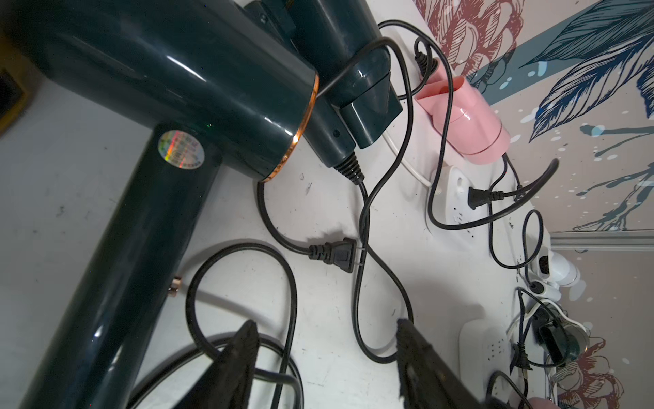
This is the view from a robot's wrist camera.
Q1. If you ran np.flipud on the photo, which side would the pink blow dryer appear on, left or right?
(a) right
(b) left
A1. a

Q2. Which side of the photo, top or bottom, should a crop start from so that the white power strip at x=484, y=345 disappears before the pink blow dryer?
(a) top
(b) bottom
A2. b

